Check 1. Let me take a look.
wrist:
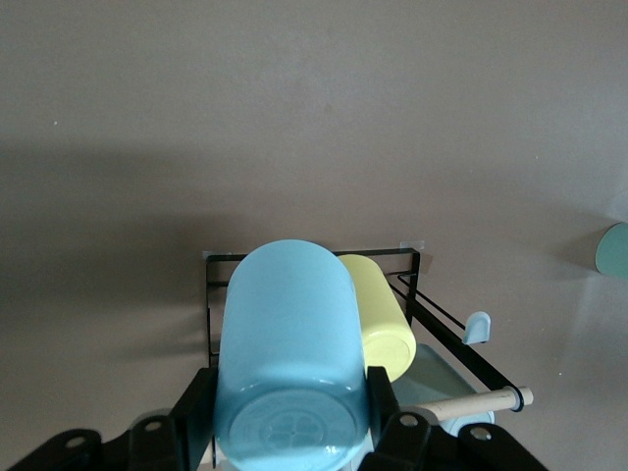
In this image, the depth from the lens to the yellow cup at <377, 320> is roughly 26.1 centimeters.
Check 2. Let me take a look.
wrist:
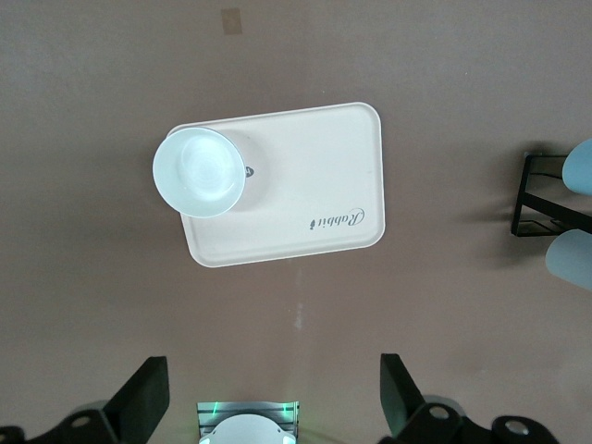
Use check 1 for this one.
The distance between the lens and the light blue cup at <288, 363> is 12.8 centimeters.
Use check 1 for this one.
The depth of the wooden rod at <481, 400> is 28.2 centimeters.
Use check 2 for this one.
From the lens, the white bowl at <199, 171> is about 50.6 centimeters away.
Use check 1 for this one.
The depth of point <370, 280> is 29.7 centimeters.
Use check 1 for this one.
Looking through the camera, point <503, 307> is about 50.8 centimeters away.
